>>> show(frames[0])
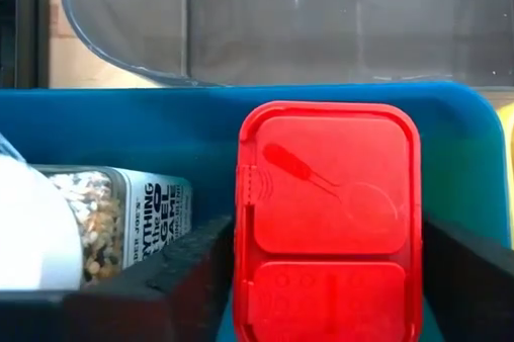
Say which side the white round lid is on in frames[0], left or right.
left
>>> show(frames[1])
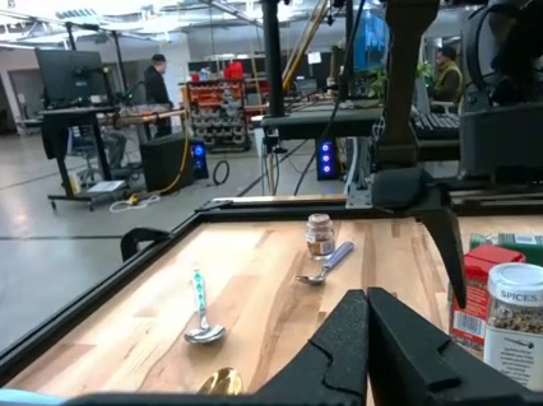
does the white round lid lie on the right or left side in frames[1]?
right
